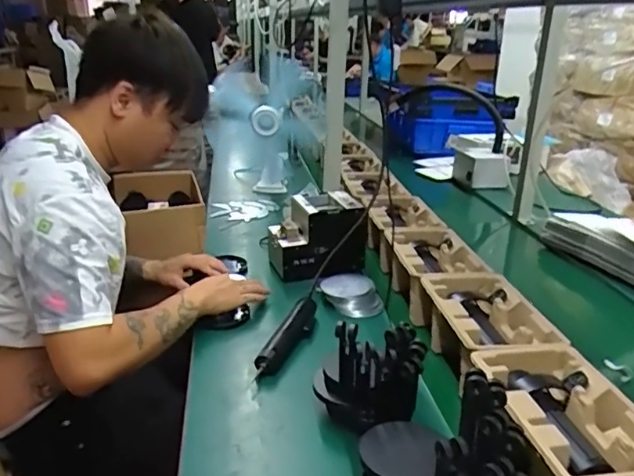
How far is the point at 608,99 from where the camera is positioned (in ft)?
7.461

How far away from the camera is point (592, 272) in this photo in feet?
4.082

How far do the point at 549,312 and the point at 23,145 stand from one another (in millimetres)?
1267

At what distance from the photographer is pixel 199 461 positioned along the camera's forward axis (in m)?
0.667

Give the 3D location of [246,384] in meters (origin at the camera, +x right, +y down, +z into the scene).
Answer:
(-0.101, 0.211, 0.793)

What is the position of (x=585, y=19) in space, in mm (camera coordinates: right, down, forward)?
(1126, -919, 2318)

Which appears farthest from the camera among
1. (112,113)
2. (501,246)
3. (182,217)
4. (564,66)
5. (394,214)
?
(564,66)

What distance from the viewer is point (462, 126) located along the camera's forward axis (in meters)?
2.050

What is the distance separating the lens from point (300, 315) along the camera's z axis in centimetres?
94.0

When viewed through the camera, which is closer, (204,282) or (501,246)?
(204,282)

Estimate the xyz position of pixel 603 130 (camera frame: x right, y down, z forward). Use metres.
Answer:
(1.187, -0.447, 2.289)

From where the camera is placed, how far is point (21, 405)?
0.904 m

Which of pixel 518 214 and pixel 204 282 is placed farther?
pixel 518 214

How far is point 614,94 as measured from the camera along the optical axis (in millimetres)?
2201

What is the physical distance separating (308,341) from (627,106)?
1860 millimetres

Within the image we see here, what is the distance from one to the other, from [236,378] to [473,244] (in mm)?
1241

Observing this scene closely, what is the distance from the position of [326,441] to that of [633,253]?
0.778 m

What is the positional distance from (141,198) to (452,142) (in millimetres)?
1177

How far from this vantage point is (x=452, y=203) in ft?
6.070

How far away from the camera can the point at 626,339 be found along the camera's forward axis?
1.286m

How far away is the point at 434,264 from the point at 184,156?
4.325 ft

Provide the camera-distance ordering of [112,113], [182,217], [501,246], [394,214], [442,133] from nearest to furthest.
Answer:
1. [112,113]
2. [394,214]
3. [182,217]
4. [501,246]
5. [442,133]

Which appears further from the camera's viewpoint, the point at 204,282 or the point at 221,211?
the point at 221,211
